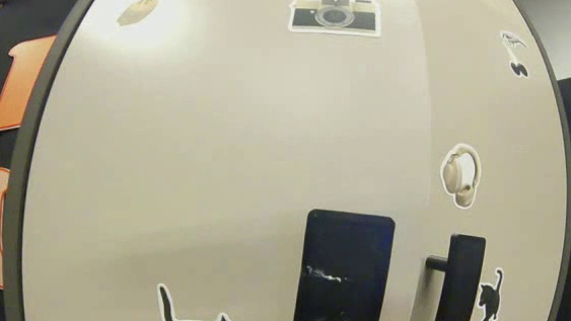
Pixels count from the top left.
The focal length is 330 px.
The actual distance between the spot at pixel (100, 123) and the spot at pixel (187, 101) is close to 5.5 centimetres.
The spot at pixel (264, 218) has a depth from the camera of 15.4 centimetres.
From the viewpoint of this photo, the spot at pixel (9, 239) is 15.1 centimetres away.
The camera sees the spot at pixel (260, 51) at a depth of 17.9 centimetres.
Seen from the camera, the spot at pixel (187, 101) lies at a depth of 17.3 centimetres.
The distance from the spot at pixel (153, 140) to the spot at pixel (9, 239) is 12.7 centimetres.
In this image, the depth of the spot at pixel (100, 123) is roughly 17.2 centimetres.
